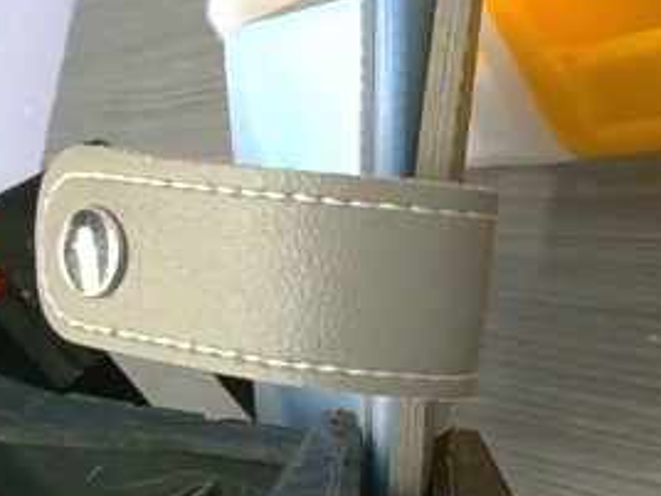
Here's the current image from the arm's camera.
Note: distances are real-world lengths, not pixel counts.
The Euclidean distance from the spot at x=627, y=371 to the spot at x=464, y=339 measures 19 centimeters.
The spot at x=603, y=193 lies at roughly 30 centimeters from the camera.
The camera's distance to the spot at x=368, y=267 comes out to 10 centimeters.
